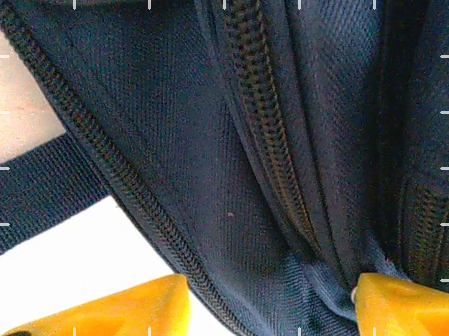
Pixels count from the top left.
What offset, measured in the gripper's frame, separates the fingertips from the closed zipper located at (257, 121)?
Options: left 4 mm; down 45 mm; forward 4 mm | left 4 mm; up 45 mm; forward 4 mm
left 4 mm; up 45 mm; forward 4 mm
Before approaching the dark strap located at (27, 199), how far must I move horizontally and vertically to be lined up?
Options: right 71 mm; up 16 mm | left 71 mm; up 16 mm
left 71 mm; up 16 mm
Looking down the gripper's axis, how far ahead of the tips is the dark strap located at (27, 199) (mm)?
18 mm
